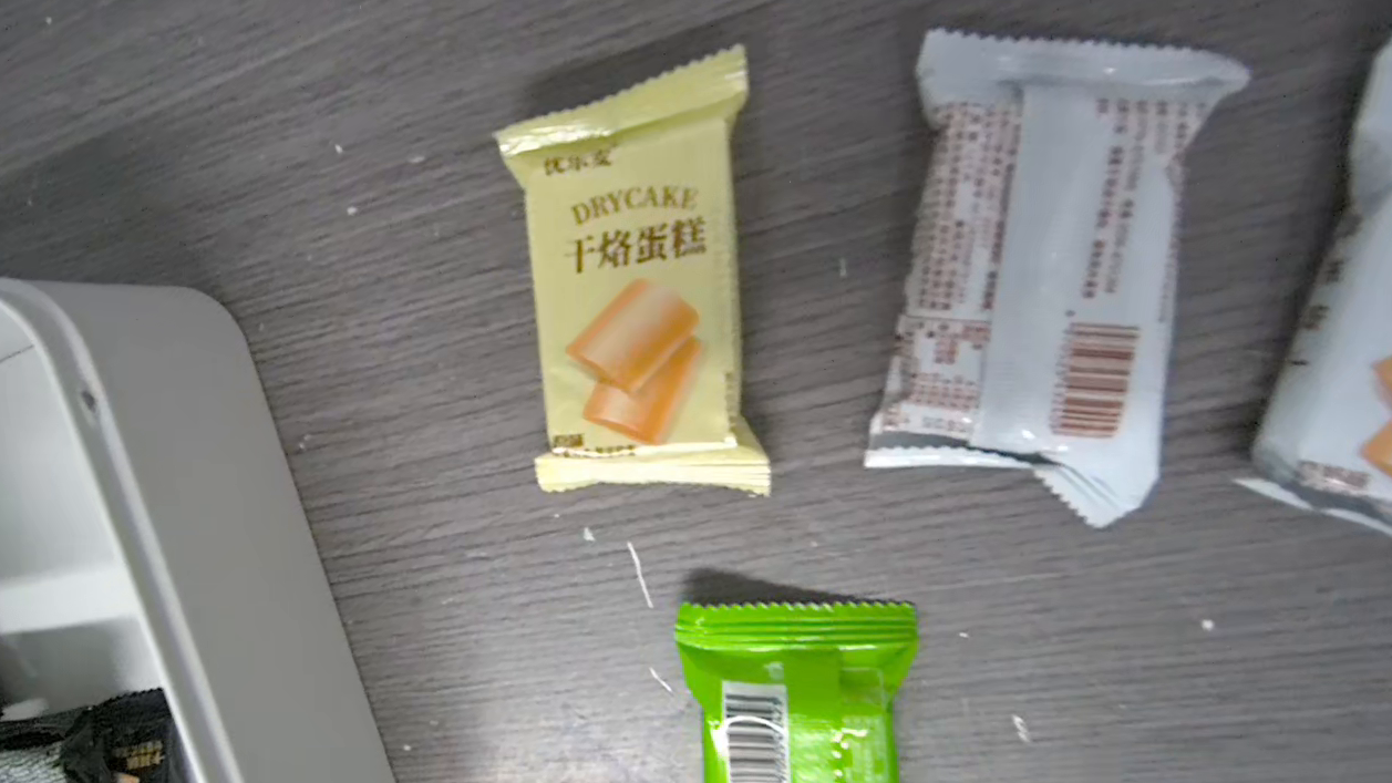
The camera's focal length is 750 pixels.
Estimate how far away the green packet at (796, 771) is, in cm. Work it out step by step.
Real span: about 4.4 cm
Opposite edges: (703, 776), (899, 767)
Apparent span = sqrt((899 - 703)^2 + (776 - 767)^2) = 196 px
Depth = focal length * real span / apparent span = 750 * 4.4 / 196 = 16.8 cm
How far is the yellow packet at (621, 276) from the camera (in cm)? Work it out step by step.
Real span: about 4.5 cm
Opposite edges: (533, 282), (738, 270)
Apparent span = sqrt((738 - 533)^2 + (282 - 270)^2) = 205 px
Depth = focal length * real span / apparent span = 750 * 4.5 / 205 = 16.5 cm
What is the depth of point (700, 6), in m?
0.164
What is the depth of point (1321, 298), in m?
0.140
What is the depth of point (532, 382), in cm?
18.8
